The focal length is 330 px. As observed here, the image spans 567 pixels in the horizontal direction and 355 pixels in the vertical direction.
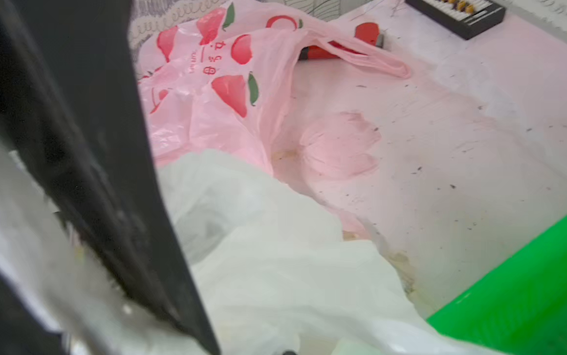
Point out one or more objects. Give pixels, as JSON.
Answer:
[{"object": "pink strawberry-print bag", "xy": [213, 71]}]

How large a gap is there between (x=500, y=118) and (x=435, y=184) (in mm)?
121

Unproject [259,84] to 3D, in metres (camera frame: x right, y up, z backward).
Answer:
(-0.029, 0.100, -0.383)

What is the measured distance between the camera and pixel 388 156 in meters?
0.404

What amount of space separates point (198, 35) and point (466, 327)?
0.420 m

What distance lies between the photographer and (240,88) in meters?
0.369

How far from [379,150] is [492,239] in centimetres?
15.1

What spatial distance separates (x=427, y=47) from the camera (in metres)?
0.501

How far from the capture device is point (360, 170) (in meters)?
0.401

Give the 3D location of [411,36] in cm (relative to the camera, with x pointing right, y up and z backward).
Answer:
(19.8, 20.3, -52.2)

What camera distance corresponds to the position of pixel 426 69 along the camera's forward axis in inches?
18.72

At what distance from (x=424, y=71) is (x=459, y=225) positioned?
230mm

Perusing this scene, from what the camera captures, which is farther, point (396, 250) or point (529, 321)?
point (396, 250)

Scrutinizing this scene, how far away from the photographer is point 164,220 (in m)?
0.061

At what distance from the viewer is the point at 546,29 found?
1.614 ft

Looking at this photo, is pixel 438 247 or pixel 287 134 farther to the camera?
pixel 287 134

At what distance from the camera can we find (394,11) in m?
0.568

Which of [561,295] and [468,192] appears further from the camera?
[468,192]
